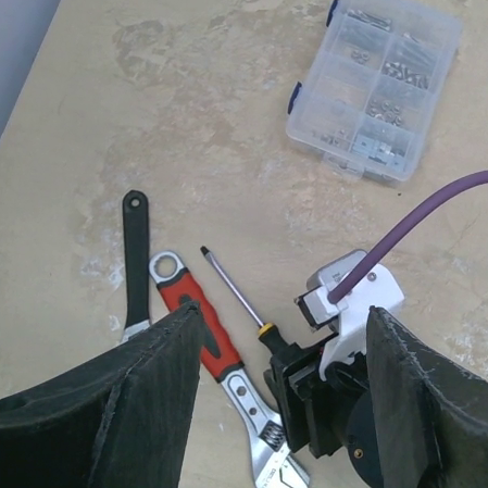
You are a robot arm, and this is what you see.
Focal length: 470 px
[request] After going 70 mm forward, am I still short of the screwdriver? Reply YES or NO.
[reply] YES.
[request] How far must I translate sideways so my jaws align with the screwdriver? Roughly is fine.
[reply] Left: 29 mm.
